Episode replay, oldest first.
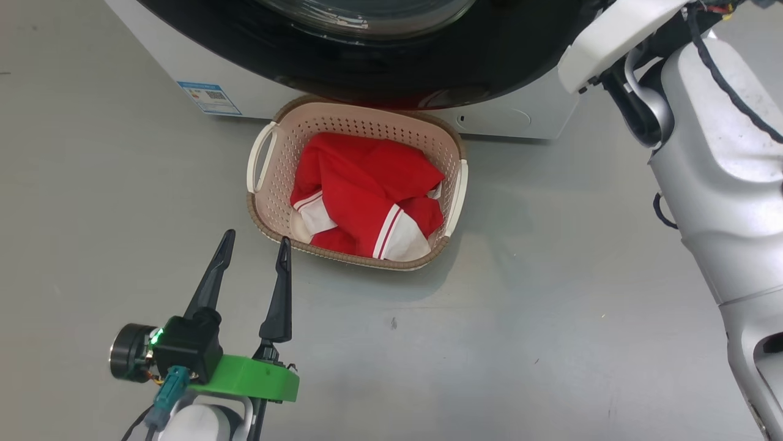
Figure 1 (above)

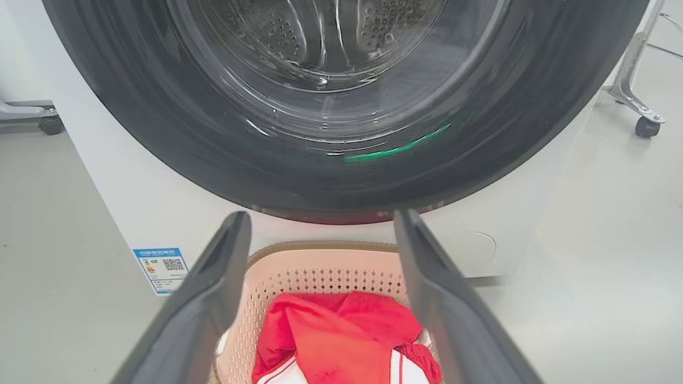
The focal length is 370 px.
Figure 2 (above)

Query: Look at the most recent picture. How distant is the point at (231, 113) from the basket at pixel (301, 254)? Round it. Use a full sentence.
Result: Measured point to point, the basket at pixel (301, 254) and the point at (231, 113) are 21 cm apart.
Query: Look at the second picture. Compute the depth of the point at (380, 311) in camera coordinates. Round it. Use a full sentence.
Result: From where the picture was taken, the point at (380, 311) is about 46 cm away.
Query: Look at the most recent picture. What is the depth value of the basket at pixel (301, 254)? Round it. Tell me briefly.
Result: The basket at pixel (301, 254) sits 48 cm from the camera.
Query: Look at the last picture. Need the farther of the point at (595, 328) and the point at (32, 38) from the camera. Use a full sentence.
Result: Between the point at (32, 38) and the point at (595, 328), the one that lies farther from the camera is the point at (595, 328).
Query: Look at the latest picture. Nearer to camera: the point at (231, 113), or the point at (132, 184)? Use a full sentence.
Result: Between the point at (231, 113) and the point at (132, 184), the one closer to the camera is the point at (231, 113).
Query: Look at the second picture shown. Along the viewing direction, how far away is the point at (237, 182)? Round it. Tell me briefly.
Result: The point at (237, 182) is at a depth of 38 cm.
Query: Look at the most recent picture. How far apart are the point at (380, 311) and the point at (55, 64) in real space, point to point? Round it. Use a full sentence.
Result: The segment joining the point at (380, 311) and the point at (55, 64) has a length of 44 cm.
